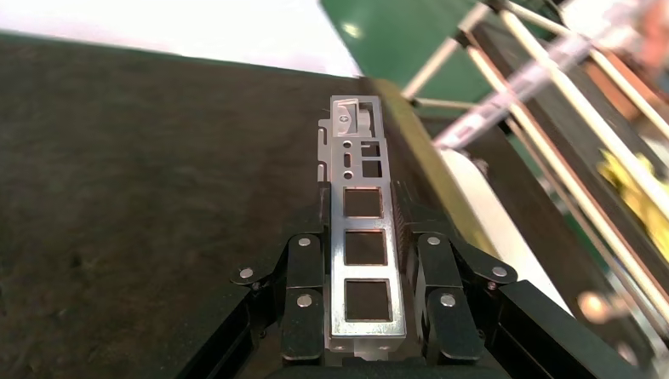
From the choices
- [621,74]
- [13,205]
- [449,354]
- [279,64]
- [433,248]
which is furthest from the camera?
[621,74]

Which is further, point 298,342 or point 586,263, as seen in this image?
point 586,263

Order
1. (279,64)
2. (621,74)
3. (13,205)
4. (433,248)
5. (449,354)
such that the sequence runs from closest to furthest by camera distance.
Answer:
(449,354)
(433,248)
(13,205)
(279,64)
(621,74)

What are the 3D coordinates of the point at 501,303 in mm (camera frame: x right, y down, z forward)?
(46, 31, 100)

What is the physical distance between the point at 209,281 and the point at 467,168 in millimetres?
395

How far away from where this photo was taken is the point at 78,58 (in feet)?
0.849

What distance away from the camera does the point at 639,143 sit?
113.5 centimetres

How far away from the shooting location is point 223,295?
99 millimetres

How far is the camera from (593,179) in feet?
2.558

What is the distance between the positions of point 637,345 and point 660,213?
2.318ft

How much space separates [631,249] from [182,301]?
0.871 meters

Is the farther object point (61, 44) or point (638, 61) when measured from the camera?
point (638, 61)

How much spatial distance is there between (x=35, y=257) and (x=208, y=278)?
0.289ft

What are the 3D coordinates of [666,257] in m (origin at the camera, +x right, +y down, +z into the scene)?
(0.666, 0.137, 0.727)

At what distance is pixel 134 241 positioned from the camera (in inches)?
8.58

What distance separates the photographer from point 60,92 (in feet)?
0.787

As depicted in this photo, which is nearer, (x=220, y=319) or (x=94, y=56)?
(x=220, y=319)

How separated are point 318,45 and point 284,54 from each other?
91mm

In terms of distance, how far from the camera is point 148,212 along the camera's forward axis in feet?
0.756

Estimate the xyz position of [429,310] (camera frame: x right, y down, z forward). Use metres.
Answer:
(0.024, 0.030, 0.092)

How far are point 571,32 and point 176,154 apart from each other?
45.2cm

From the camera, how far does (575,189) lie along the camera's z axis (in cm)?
80.2

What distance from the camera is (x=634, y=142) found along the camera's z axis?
43.36 inches
